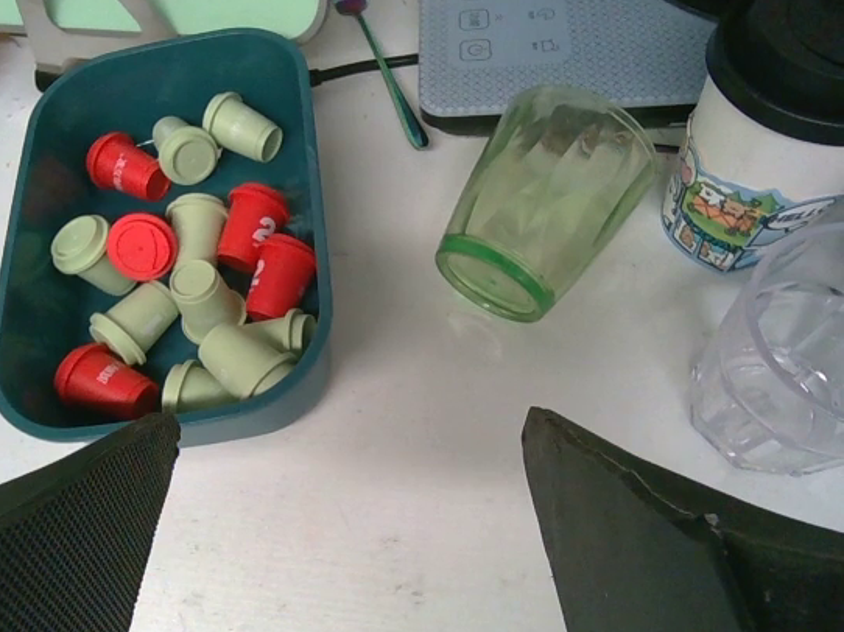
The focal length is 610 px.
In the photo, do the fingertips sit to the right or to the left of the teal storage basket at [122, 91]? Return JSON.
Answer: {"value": "right"}
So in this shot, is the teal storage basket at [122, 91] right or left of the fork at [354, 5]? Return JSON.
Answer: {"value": "left"}
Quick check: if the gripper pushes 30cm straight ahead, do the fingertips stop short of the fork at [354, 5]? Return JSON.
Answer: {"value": true}
